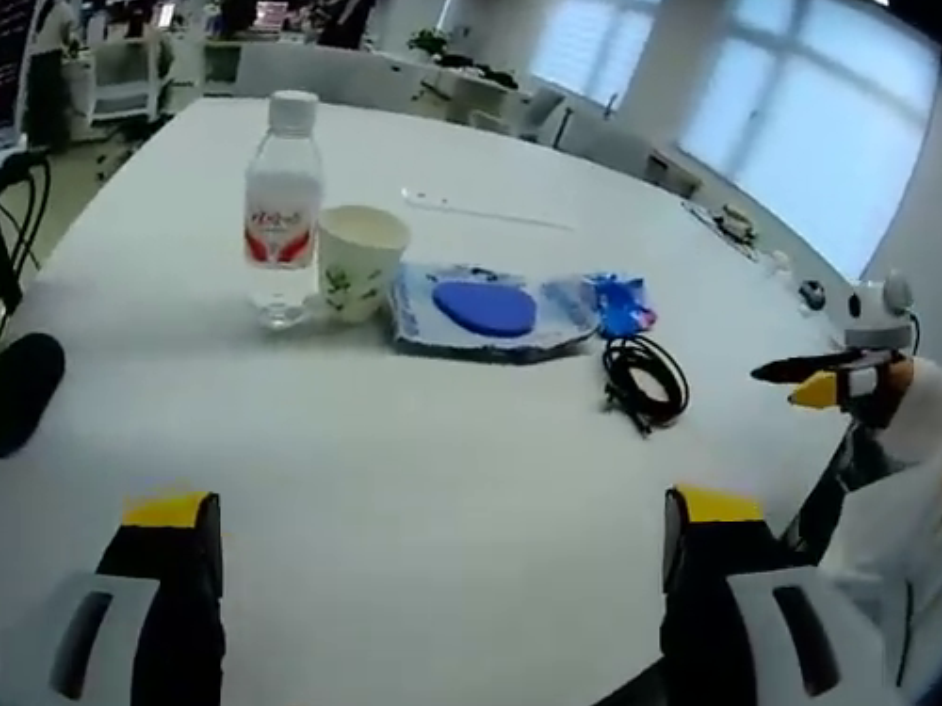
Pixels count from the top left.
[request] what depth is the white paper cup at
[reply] Roughly 300 millimetres.
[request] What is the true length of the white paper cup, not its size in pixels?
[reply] Roughly 93 millimetres.
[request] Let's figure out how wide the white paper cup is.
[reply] Roughly 61 millimetres.
